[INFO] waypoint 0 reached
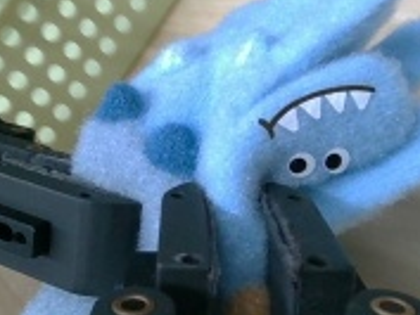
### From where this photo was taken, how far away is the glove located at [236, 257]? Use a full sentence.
Seen from the camera, the glove located at [236, 257] lies at a depth of 9.1 centimetres.

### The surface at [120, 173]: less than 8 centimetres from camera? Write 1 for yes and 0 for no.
0

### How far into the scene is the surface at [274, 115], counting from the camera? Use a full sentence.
In camera coordinates, the surface at [274, 115] has a depth of 9.9 centimetres.

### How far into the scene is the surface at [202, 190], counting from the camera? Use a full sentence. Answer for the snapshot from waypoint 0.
From the lens, the surface at [202, 190] is about 10.1 centimetres away.

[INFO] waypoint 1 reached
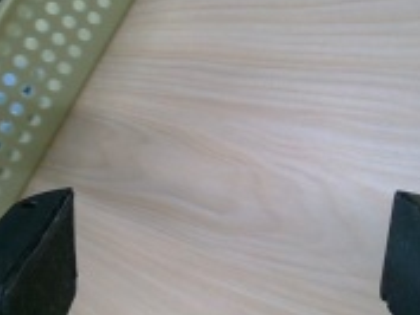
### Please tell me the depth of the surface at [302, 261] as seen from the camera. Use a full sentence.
The camera depth at the surface at [302, 261] is 21.0 centimetres.

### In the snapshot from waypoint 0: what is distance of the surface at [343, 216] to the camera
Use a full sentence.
The surface at [343, 216] is at a depth of 10.8 centimetres.

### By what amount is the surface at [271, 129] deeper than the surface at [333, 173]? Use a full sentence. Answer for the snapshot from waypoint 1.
The front-to-back separation from the surface at [333, 173] back to the surface at [271, 129] is 3.5 centimetres.

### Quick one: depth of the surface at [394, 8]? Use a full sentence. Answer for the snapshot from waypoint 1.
The surface at [394, 8] has a depth from the camera of 24.4 centimetres.

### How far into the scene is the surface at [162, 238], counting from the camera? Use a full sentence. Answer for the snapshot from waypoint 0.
The picture puts the surface at [162, 238] at a depth of 8.1 centimetres.

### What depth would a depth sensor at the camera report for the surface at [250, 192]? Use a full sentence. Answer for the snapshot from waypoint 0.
The estimated depth of the surface at [250, 192] from the camera is 9.7 centimetres.

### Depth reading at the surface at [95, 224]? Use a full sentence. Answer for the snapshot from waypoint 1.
Seen from the camera, the surface at [95, 224] lies at a depth of 30.9 centimetres.

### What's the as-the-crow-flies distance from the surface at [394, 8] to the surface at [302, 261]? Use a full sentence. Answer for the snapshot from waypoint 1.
From the surface at [394, 8] to the surface at [302, 261] it is 12.4 centimetres.

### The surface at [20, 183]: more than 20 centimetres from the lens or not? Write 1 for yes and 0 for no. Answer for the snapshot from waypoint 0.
0

